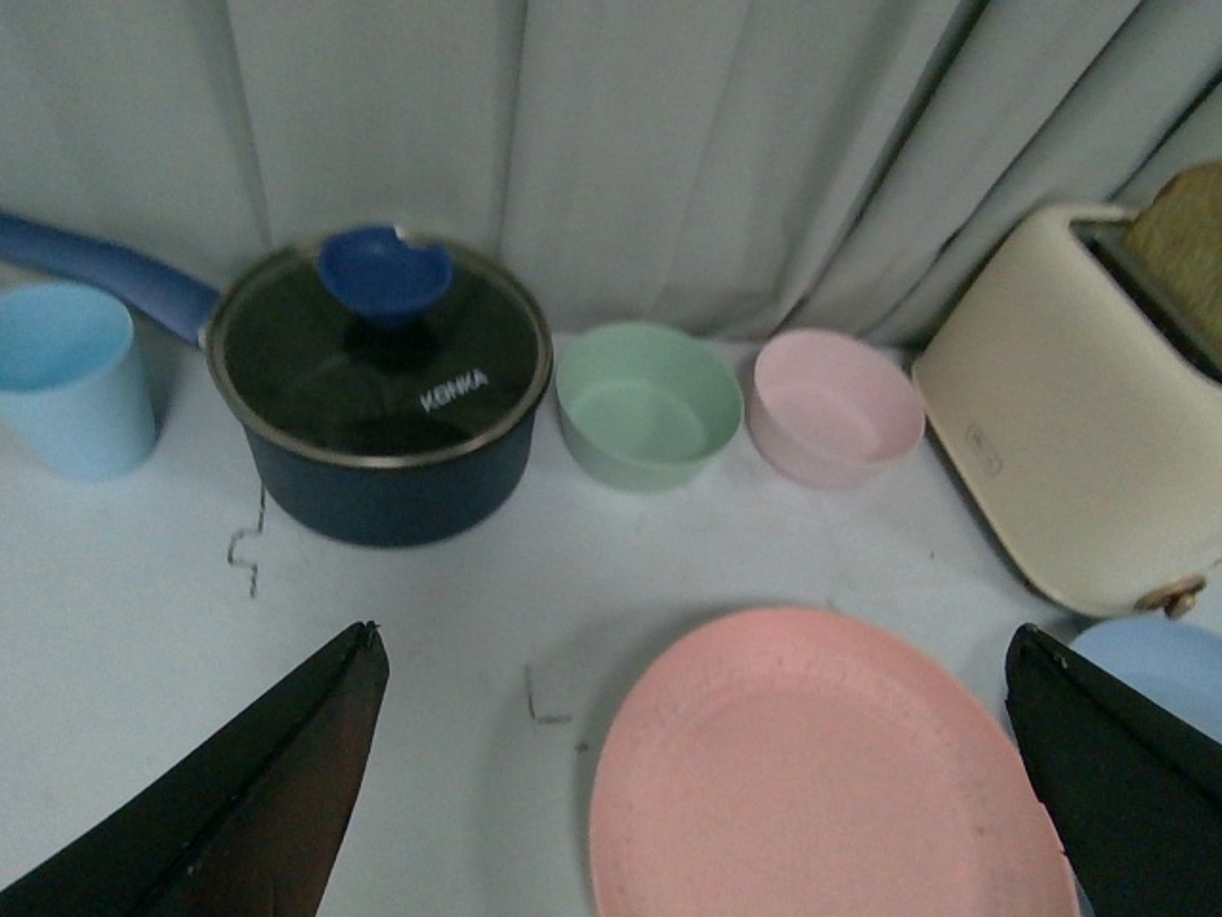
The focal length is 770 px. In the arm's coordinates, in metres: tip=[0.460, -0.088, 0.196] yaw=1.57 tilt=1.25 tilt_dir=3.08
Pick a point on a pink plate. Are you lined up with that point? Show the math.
Pink plate: pixel (823, 803)
Spot straight below the gripper: below the picture
Error right in the picture ≈ 0.153 m
Error up in the picture ≈ 0.070 m
Picture right, in the arm's axes = (cos(yaw), sin(yaw)) = (cos(1.57), sin(1.57)) = (0.001, 1.000)
Picture up, in the arm's axes = (-sin(yaw), cos(yaw)) = (-1.000, 0.001)
Move = error right · picture right + error up · picture up = 0.153 · (0.001, 1.000) + 0.070 · (-1.000, 0.001) = (-0.070, 0.153) m
Target = tip + move = (0.460, -0.088) + (-0.070, 0.153) = (0.390, 0.065) m
Distance to move = √((-0.070)² + 0.153²) = 0.168 m
Lined up (within 0.02 m)? 0.168 ≥ 0.02, so no
